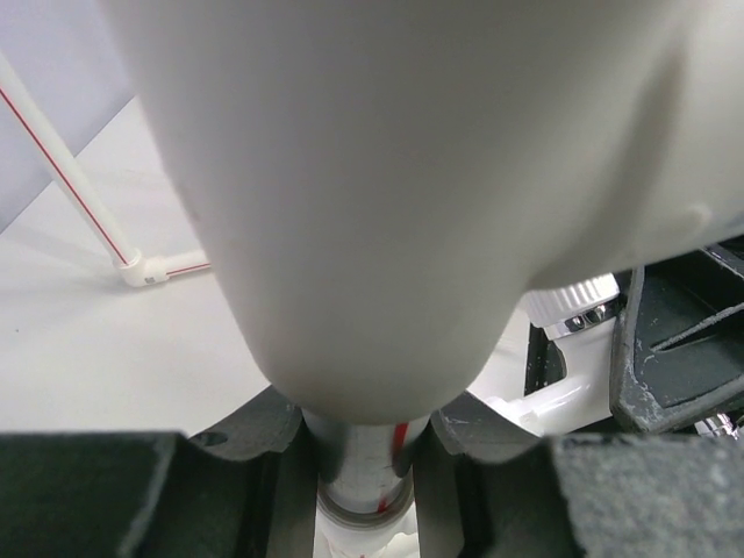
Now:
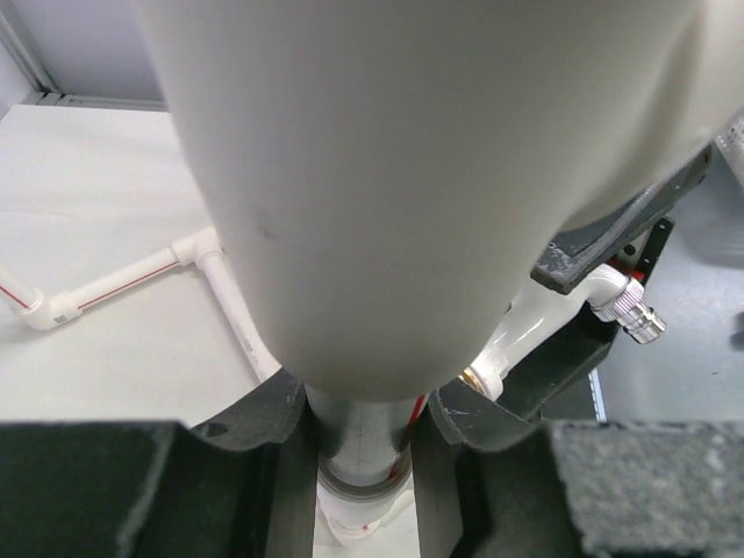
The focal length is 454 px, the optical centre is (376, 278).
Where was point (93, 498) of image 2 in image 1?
on the gripper
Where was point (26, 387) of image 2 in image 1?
[112, 335]
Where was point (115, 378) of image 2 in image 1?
[190, 342]
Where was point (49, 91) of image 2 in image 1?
hidden
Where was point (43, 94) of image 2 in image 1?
hidden
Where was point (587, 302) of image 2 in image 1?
hidden
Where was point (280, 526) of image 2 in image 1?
on the gripper
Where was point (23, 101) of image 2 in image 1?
hidden
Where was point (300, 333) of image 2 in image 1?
moved
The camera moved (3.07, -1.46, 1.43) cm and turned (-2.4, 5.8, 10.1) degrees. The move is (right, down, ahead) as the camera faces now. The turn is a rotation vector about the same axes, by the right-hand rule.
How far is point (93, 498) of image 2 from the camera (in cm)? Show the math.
In image 1: it moves with the camera, so can't triangulate
Estimated depth ≈ 3.0 cm
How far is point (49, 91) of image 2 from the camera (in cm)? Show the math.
In image 1: hidden, so can't triangulate
Estimated depth ≈ 78.3 cm
